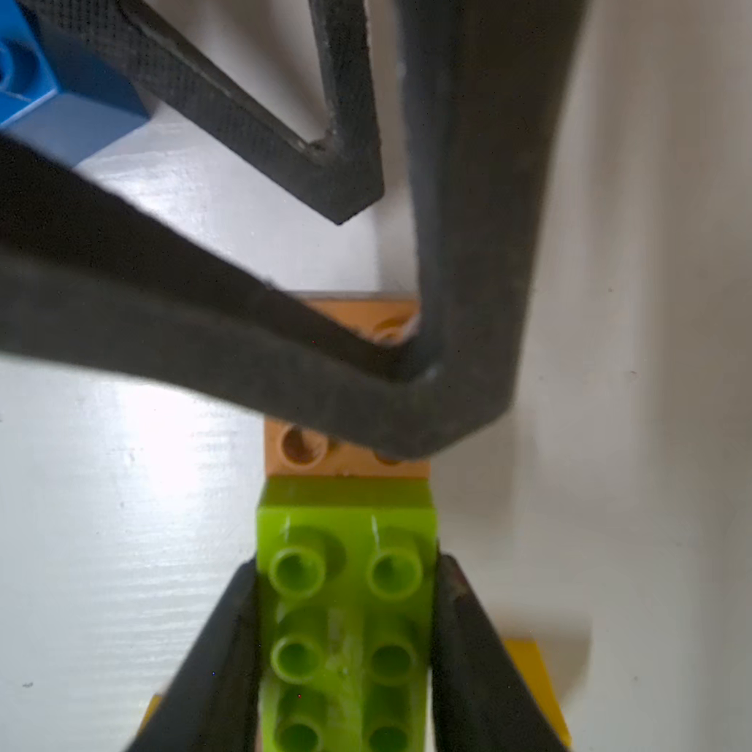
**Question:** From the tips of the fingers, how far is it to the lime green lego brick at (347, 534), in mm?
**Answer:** 21

